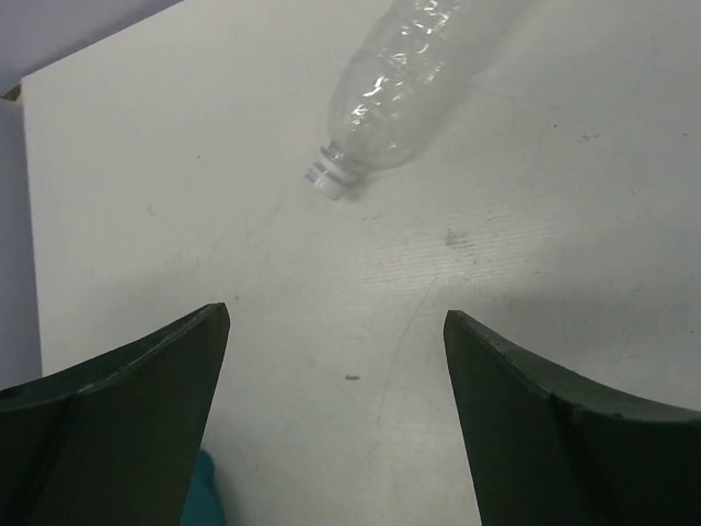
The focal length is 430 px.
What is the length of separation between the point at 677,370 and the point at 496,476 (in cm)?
21.7

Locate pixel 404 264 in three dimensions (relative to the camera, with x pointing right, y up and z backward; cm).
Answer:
(4.1, 0.2, -31.2)

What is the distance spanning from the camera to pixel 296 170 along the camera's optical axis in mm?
349

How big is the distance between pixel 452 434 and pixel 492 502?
0.21 meters

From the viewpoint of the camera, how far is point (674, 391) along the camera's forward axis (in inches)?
9.66

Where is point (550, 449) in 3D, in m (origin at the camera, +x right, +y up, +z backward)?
(0.033, -0.029, -0.069)

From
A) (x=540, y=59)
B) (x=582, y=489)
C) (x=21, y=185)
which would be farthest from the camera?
(x=21, y=185)

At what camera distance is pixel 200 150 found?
392 millimetres

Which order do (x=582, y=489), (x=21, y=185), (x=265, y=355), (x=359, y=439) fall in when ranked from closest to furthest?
(x=582, y=489) < (x=359, y=439) < (x=265, y=355) < (x=21, y=185)

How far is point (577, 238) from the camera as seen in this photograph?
0.872 feet

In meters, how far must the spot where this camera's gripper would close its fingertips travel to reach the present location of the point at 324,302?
0.19

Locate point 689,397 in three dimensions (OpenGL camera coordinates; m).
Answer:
(0.194, -0.074, -0.242)

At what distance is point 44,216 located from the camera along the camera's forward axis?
488 mm

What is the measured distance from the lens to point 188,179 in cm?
39.7

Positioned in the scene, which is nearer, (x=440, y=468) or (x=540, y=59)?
(x=540, y=59)

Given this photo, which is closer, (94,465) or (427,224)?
(94,465)

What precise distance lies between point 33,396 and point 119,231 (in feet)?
1.34

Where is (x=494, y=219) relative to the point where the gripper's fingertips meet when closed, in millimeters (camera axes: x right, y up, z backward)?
(102, 49, -137)

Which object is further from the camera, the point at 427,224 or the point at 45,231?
the point at 45,231

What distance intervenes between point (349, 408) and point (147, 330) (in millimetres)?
222

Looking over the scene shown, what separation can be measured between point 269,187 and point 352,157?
0.255 feet

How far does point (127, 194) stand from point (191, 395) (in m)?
0.38

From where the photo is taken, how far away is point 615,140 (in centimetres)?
25.8

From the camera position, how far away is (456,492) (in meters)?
0.30

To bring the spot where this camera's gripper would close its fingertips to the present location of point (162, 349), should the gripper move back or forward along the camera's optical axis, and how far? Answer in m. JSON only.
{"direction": "back", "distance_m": 0.047}

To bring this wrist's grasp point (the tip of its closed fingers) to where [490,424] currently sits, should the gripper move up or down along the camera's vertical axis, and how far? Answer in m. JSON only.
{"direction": "down", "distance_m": 0.019}

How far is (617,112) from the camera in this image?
25.7 cm
